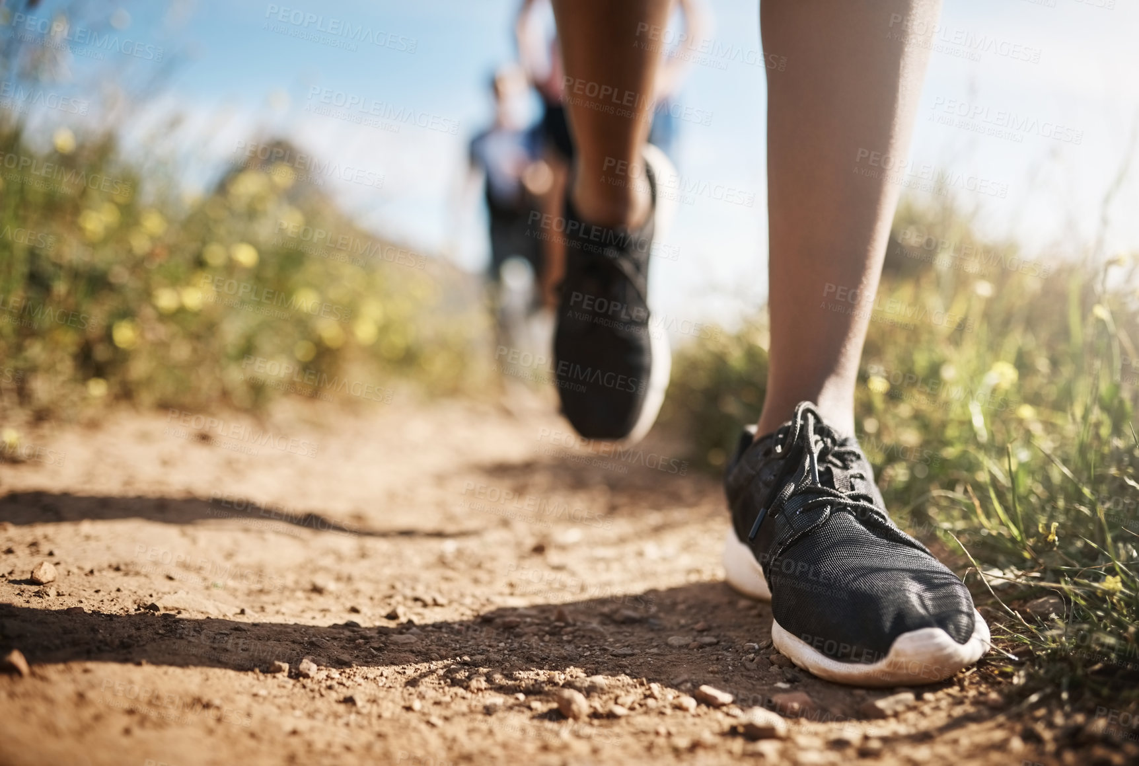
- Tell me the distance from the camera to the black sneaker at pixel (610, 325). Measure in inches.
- 28 in
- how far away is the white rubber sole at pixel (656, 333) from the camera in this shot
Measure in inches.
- 29 in
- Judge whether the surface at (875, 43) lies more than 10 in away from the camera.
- yes
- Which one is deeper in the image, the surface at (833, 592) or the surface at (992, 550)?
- the surface at (992, 550)
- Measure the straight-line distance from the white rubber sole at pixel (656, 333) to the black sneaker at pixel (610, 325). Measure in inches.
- 2 in
